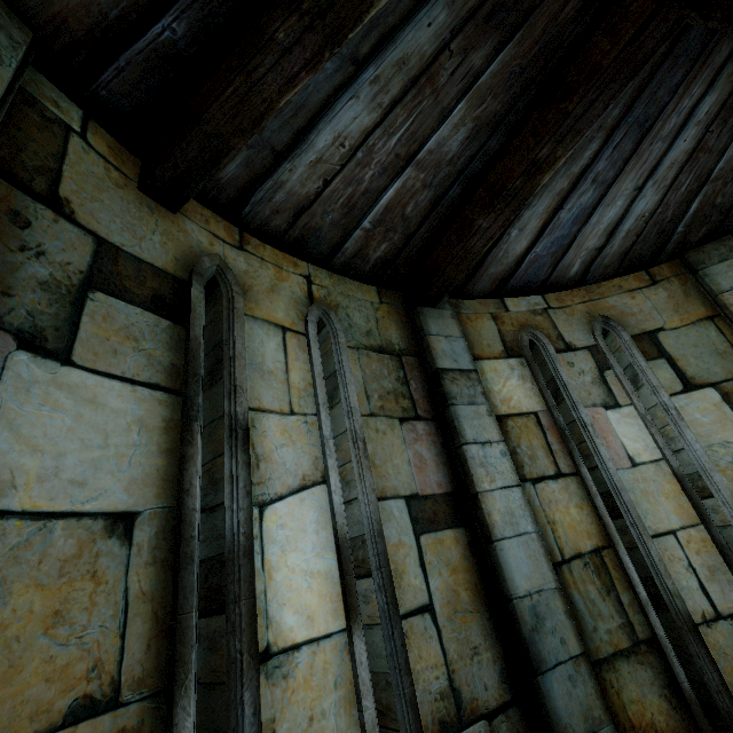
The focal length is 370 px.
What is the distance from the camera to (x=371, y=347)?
3264mm

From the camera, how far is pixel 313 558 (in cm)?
200

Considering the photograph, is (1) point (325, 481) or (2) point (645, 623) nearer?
(1) point (325, 481)

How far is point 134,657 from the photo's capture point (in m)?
1.26

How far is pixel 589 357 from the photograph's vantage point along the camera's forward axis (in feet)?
13.3

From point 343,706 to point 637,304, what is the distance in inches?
187

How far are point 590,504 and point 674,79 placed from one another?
10.8 feet

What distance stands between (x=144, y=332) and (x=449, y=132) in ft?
7.59

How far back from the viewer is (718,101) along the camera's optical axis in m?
2.71

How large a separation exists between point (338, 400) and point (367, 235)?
1453 millimetres

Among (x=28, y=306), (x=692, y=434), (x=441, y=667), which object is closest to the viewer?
(x=28, y=306)

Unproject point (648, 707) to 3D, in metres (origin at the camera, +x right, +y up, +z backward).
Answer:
(1.98, -2.38, -2.56)

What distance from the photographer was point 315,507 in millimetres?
2164

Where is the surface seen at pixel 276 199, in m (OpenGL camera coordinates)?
(-0.66, 1.23, -2.71)

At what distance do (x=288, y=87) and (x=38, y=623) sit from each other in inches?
94.5

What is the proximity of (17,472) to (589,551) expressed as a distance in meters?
3.71

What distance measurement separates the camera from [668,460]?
3471 mm

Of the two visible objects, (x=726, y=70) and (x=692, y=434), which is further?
(x=692, y=434)

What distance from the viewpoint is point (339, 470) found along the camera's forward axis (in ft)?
8.61

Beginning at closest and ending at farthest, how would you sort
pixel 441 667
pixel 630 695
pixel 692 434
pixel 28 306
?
pixel 28 306, pixel 441 667, pixel 630 695, pixel 692 434

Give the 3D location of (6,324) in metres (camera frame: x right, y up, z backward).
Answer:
(-1.29, 0.15, -1.31)

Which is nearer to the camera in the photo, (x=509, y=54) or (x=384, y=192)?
(x=509, y=54)

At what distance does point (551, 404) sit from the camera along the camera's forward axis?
12.1ft
